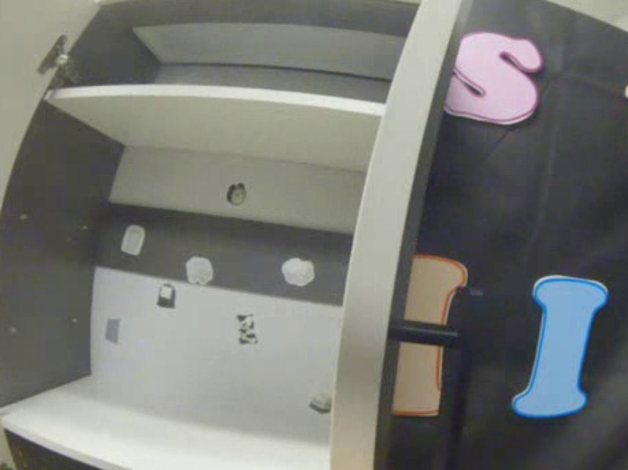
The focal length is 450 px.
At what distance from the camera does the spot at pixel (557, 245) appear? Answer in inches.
27.8 inches
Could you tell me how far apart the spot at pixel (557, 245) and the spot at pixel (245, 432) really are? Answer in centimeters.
65.3 centimeters
